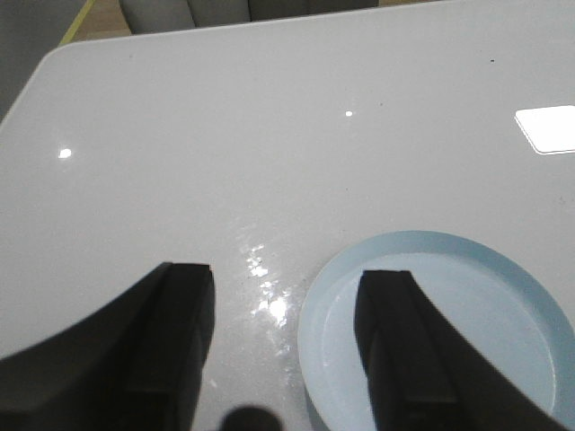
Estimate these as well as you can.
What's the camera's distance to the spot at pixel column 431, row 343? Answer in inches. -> 3.3 in
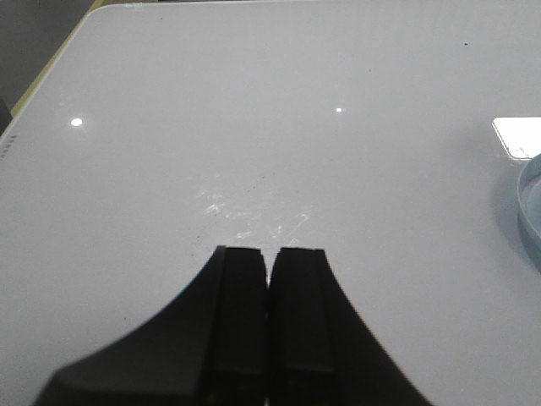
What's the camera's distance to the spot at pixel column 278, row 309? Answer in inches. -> 3.4 in
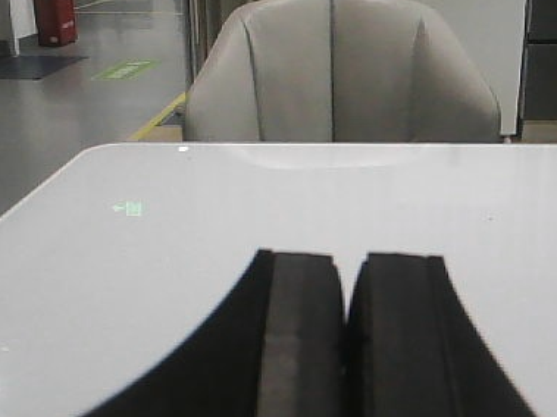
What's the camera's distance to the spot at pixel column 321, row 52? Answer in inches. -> 44.7 in
